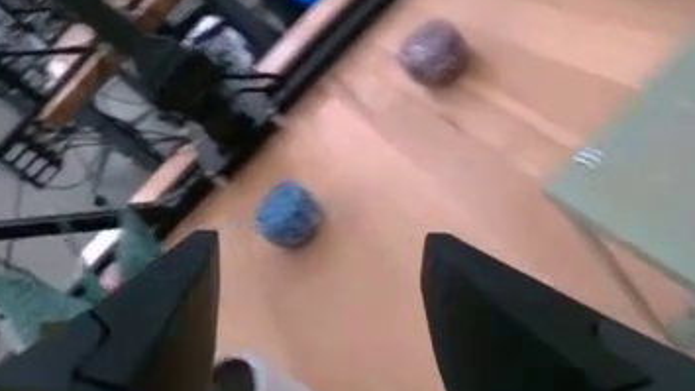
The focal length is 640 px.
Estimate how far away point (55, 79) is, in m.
2.213
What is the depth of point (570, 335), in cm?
7.0
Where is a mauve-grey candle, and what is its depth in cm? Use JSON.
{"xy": [436, 52], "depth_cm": 58.9}
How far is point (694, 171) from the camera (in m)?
0.230
